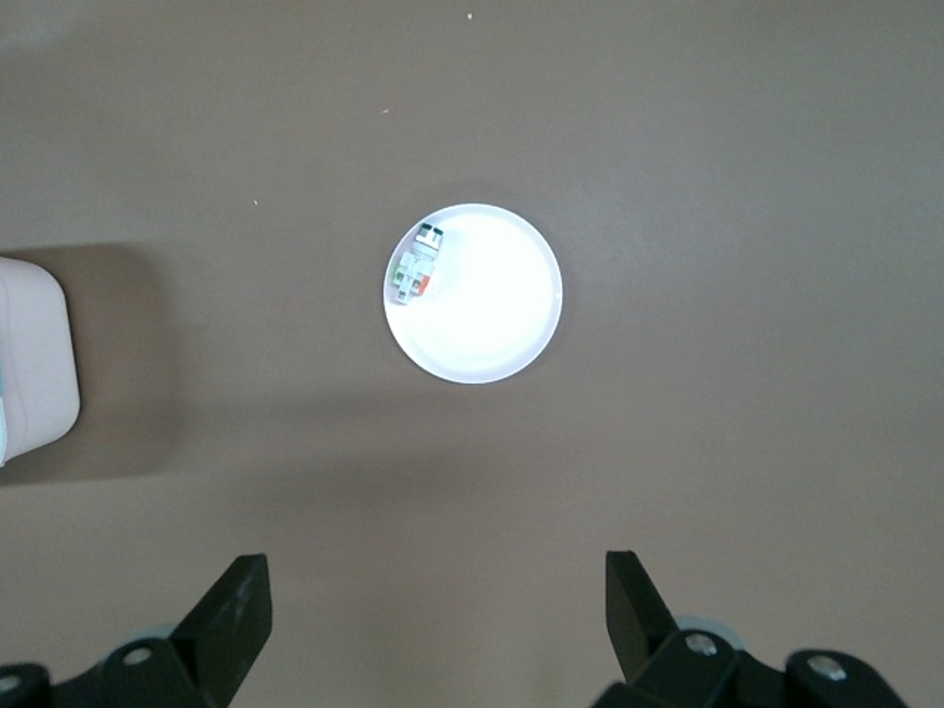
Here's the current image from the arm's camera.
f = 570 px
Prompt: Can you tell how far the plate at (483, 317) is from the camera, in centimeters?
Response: 60.3 cm from the camera.

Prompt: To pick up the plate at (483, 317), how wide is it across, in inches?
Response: I'd put it at 7.2 in.

